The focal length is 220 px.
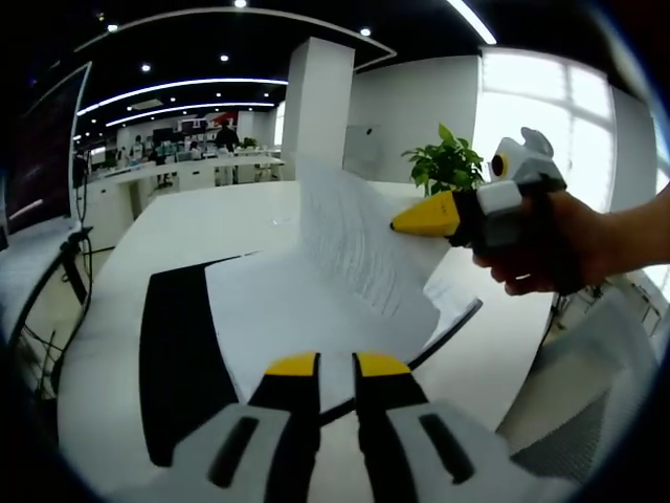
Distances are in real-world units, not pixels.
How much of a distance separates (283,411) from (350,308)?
0.222 m

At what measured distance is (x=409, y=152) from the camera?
0.841 m

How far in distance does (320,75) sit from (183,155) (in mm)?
2784

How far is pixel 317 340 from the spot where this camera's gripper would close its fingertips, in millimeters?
125

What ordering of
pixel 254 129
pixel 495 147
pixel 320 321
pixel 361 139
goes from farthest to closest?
pixel 254 129 → pixel 361 139 → pixel 495 147 → pixel 320 321

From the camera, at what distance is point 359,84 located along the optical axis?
3.291 meters

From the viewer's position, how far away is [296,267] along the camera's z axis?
0.358 metres

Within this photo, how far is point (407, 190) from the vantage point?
1.252 metres

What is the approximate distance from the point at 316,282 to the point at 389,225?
0.608 ft

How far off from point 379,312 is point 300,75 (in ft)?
10.422

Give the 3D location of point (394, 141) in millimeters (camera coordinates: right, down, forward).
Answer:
(850, -1641, 2945)

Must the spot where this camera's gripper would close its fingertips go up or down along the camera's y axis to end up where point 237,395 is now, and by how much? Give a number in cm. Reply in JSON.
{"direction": "down", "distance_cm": 7.6}

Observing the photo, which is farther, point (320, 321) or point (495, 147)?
point (495, 147)

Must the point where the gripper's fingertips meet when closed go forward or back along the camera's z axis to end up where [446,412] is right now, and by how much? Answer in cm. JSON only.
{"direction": "back", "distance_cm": 6.4}

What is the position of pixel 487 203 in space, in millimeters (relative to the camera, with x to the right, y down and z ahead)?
(103, -33, 123)

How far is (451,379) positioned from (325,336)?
15.6cm

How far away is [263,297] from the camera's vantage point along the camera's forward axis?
28.8 centimetres

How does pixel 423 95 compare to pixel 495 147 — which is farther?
pixel 423 95

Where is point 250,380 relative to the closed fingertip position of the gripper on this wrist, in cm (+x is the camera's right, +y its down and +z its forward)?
(-8.7, 6.6, 5.9)

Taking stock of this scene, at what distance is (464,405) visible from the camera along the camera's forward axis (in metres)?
0.160

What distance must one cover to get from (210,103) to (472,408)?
7336mm

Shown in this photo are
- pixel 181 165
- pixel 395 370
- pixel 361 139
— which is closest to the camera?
pixel 395 370

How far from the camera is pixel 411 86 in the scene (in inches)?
96.39

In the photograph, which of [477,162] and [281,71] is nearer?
[477,162]

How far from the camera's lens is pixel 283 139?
2.914m

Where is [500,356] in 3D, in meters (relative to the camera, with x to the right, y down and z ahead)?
(0.223, 0.143, 0.213)

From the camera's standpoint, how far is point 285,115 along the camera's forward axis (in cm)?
275.3
